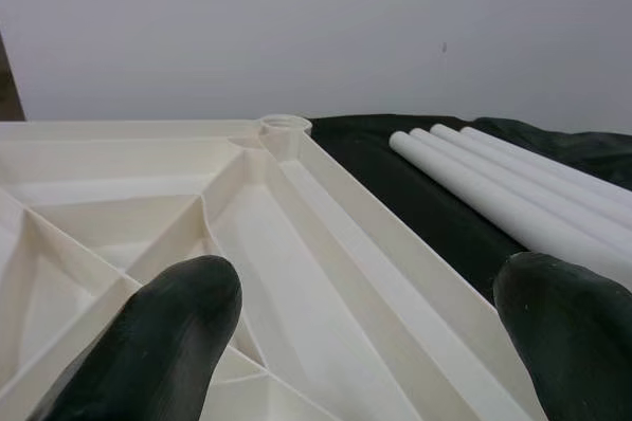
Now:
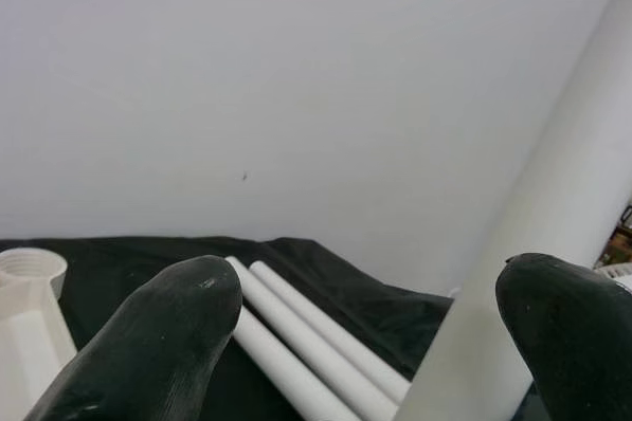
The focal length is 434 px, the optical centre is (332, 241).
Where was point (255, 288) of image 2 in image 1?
[471, 145]
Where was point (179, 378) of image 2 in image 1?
on the gripper
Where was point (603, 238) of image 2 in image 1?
out of view
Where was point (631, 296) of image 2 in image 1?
on the gripper
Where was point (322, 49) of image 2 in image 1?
out of view
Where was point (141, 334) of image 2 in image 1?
on the gripper
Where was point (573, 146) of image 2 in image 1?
out of view
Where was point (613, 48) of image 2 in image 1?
out of view
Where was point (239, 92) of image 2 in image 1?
out of view
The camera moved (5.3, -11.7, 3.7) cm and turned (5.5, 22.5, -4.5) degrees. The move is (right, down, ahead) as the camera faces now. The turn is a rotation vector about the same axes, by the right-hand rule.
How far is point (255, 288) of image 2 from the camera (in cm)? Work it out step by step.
Match in image 1: (471, 145)
Lens distortion: small
Corrected for the turn = (471, 145) rotated by (-5.5, -22.5, 4.5) degrees = (300, 196)
Shift in y = 196 - 288 = -92 px
Pixels from centre = 196 - 241 = -45 px
Depth = (focal length * move down - pixels from centre * move ahead) / shift = (434 * (-11.7) - (-45) * 3.7) / (-92) = (-5077.8 - (-166.5)) / (-92) = -4911.3 / (-92) = 53.4 cm
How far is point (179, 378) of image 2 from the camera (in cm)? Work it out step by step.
Match in image 1: it moves with the camera, so can't triangulate
Depth by eye ≈ 6.7 cm
